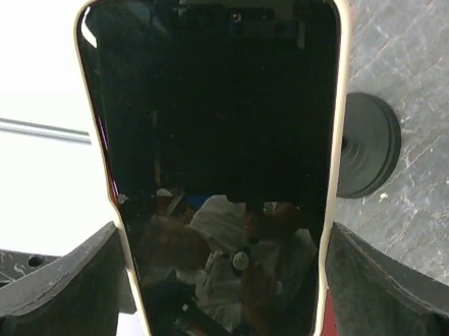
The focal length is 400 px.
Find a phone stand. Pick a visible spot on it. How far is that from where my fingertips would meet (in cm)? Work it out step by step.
Where the fingertips would meet: pixel (228, 230), depth ≈ 14.9 cm
Phone stand: pixel (372, 125), depth ≈ 39.3 cm
Ahead = object depth − fingertip depth = 39.3 − 14.9 = 24.4 cm
Right of the fingertips ≈ 13.9 cm
Down from the fingertips ≈ -6.9 cm
Total distance = √(ahead² + right² + down²) = √(24.4² + 13.9² + (-6.9)²) = 28.9 cm
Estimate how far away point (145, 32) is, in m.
0.102
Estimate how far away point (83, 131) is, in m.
0.953
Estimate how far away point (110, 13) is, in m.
0.099
